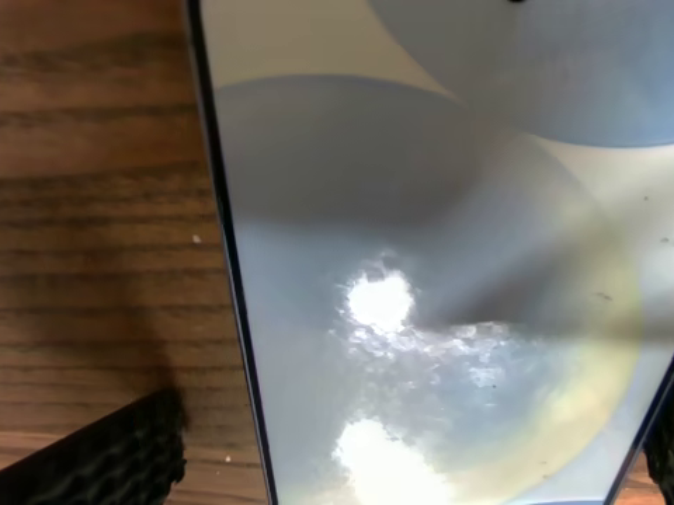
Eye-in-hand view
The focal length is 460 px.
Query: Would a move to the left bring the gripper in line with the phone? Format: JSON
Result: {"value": false}
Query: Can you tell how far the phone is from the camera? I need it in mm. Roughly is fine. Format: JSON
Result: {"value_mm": 67}
